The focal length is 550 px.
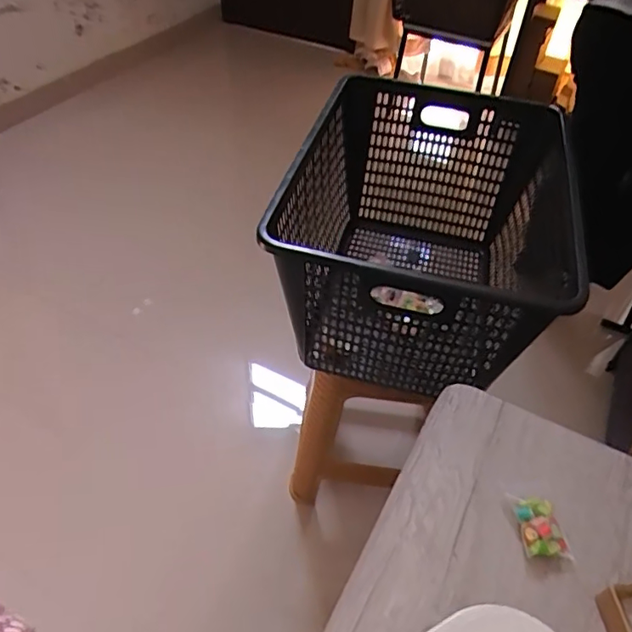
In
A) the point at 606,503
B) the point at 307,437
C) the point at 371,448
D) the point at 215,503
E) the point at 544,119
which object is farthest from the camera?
the point at 215,503

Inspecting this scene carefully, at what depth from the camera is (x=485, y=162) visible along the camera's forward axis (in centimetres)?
115.8

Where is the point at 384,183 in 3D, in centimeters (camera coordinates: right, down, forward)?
(15.4, -29.7, 123.6)

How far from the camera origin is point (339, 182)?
3.806ft

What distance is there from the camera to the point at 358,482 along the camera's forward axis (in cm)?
123.7

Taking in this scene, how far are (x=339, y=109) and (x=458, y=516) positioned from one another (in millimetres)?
872

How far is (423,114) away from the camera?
112.4 centimetres

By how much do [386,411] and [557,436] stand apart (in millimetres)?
952

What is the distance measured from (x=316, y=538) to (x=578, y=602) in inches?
38.54

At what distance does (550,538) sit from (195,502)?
196.1 cm

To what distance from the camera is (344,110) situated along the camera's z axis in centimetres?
113.9

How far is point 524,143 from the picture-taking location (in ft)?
3.583

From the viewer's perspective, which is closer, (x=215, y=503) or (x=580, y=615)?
(x=580, y=615)

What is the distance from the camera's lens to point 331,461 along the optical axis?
48.49 inches

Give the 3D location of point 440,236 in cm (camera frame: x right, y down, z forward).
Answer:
(29.0, -18.5, 127.8)

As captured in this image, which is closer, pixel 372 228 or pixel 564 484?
pixel 564 484

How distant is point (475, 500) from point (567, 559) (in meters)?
0.087

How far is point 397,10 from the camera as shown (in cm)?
245.2

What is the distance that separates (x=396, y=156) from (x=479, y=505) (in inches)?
34.01

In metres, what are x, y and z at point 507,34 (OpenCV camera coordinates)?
(0.889, -1.306, 2.549)

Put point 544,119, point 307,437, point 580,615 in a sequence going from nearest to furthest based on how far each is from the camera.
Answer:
1. point 580,615
2. point 544,119
3. point 307,437

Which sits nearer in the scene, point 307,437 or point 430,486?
point 430,486

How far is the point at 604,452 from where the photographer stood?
21.98 inches
